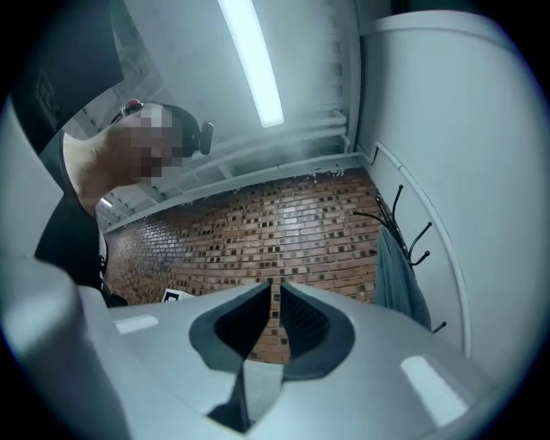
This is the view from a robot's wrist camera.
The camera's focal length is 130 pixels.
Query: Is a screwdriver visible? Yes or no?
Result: no
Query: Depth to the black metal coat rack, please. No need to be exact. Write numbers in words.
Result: five hundred forty-four millimetres
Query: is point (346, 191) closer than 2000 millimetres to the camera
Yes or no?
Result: yes
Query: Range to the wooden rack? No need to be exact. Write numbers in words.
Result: no wooden rack in this image
